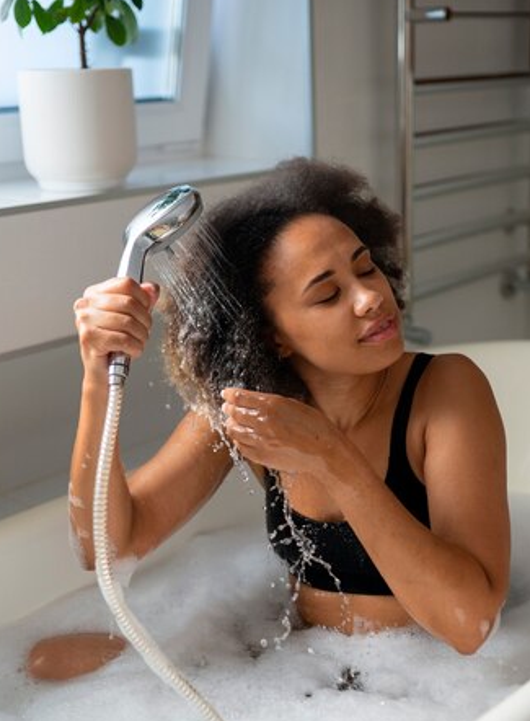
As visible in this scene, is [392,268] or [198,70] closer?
[392,268]

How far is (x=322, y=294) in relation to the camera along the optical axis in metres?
1.31

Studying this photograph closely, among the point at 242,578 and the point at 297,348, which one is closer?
the point at 297,348

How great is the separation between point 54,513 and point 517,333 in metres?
1.81

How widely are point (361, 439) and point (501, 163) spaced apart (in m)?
1.67

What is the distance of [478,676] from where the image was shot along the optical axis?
1393 millimetres

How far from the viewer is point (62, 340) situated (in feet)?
5.72

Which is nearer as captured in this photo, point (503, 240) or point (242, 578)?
point (242, 578)

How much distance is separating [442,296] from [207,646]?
1.44 m

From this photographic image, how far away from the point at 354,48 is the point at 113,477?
4.26 ft

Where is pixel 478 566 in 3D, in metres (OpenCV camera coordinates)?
(0.24, 0.23, 1.24)

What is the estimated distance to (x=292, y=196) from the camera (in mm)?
1394

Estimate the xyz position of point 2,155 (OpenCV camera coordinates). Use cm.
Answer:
(-48, -37, 204)

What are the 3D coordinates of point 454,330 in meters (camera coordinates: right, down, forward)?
(0.49, -0.08, 2.87)

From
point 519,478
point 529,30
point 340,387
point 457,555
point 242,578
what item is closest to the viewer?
point 457,555

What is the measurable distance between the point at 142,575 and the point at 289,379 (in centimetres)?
51

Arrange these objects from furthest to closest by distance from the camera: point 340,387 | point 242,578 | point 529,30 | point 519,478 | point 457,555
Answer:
1. point 529,30
2. point 519,478
3. point 242,578
4. point 340,387
5. point 457,555

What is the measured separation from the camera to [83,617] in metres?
1.63

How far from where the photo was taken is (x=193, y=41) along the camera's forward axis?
2.32 meters

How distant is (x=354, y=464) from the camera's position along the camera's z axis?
48.1 inches

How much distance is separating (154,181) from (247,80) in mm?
523

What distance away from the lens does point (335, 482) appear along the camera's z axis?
1.22 m

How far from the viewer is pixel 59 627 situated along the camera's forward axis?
5.28 feet
